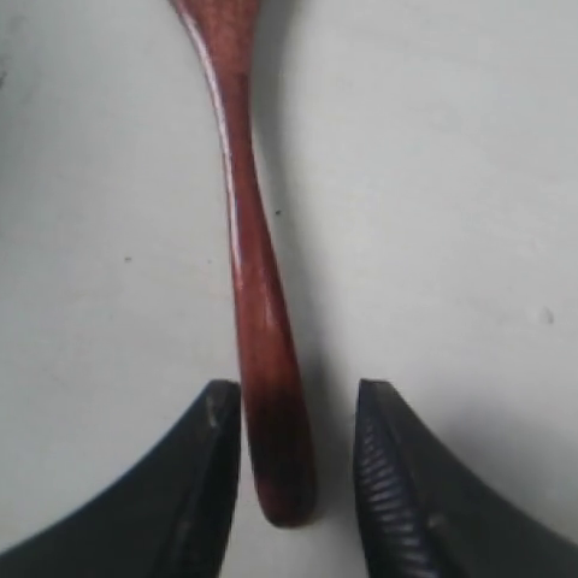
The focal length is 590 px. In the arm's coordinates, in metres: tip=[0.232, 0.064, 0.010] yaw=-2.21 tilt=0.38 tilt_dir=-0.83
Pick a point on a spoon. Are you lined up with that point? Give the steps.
Spoon: pixel (219, 24)
Spot straight below the gripper: (296, 403)
Offset right in the picture ≈ -0.019 m
Offset up in the picture ≈ 0.088 m
Picture right, in the arm's axes = (cos(yaw), sin(yaw)) = (cos(-2.21), sin(-2.21)) = (-0.597, -0.803)
Picture up, in the arm's axes = (-sin(yaw), cos(yaw)) = (0.803, -0.597)
Move = offset right × picture right + offset up × picture up = -0.019 × (-0.597, -0.803) + 0.088 × (0.803, -0.597) = (0.082, -0.037) m
Target = tip + move = (0.232, 0.064) + (0.082, -0.037) = (0.314, 0.027) m
Distance to move = √(0.082² + (-0.037)²) = 0.090 m
Lined up (within 0.02 m)? 0.090 ≥ 0.02, so no
